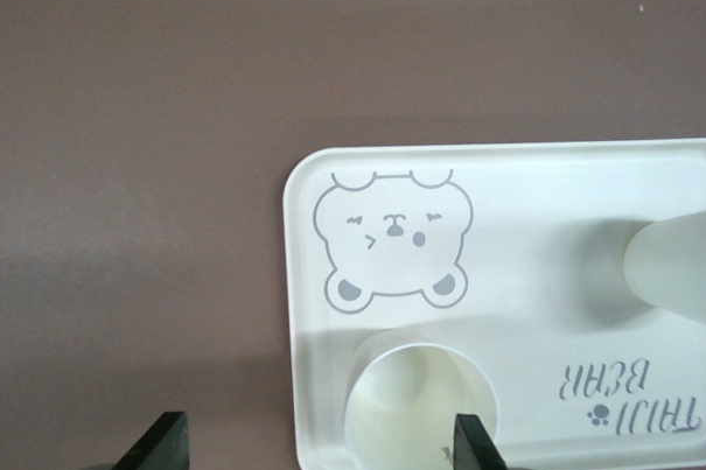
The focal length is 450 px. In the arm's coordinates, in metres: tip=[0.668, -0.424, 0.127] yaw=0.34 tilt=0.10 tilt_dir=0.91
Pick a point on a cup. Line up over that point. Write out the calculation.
Cup: at (411, 381)
Where the gripper would land: (317, 357)
Gap right in the picture ≈ 0.061 m
Gap up in the picture ≈ -0.019 m
Picture right, in the arm's axes = (cos(yaw), sin(yaw)) = (cos(0.34), sin(0.34)) = (0.943, 0.333)
Picture up, in the arm's axes = (-sin(yaw), cos(yaw)) = (-0.333, 0.943)
Move = gap right × picture right + gap up × picture up = 0.061 × (0.943, 0.333) + (-0.019) × (-0.333, 0.943) = (0.064, 0.002) m
Target = tip + move = (0.668, -0.424) + (0.064, 0.002) = (0.732, -0.422) m
Length of the move = √(0.064² + 0.002²) = 0.064 m
Lined up already (within 0.02 m)? 0.064 ≥ 0.02, so no
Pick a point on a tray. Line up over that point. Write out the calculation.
Tray: at (500, 265)
Where the gripper would land: (317, 357)
Gap right in the picture ≈ 0.121 m
Gap up in the picture ≈ 0.058 m
Picture right, in the arm's axes = (cos(yaw), sin(yaw)) = (cos(0.34), sin(0.34)) = (0.943, 0.333)
Picture up, in the arm's axes = (-sin(yaw), cos(yaw)) = (-0.333, 0.943)
Move = gap right × picture right + gap up × picture up = 0.121 × (0.943, 0.333) + 0.058 × (-0.333, 0.943) = (0.095, 0.095) m
Target = tip + move = (0.668, -0.424) + (0.095, 0.095) = (0.763, -0.329) m
Length of the move = √(0.095² + 0.095²) = 0.134 m
Lined up already (within 0.02 m)? 0.134 ≥ 0.02, so no
